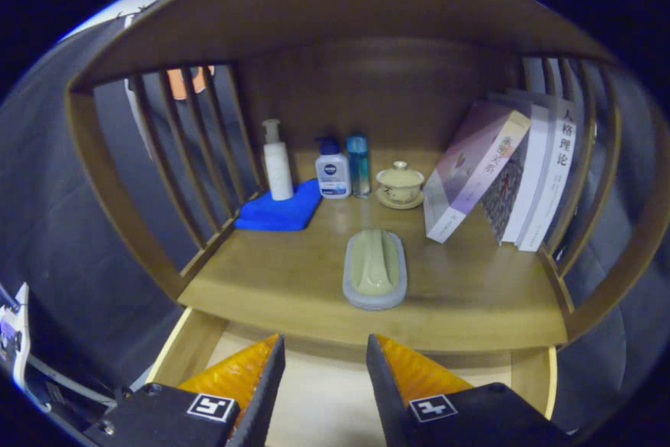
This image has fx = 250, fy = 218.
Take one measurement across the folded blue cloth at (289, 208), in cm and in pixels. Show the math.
Physical span ~ 16.4 cm
Edges: (235, 224), (320, 200)
Apparent span = sqrt((320 - 235)**2 + (224 - 200)**2) = 88 px
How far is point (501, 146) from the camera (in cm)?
21.4
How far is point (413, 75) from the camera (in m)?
0.298
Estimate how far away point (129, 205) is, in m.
0.215
